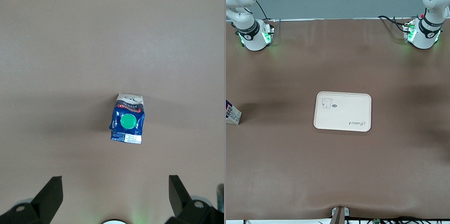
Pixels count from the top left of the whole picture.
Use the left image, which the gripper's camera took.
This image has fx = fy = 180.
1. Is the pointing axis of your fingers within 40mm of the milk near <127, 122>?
yes
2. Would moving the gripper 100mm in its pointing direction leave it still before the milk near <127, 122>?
yes
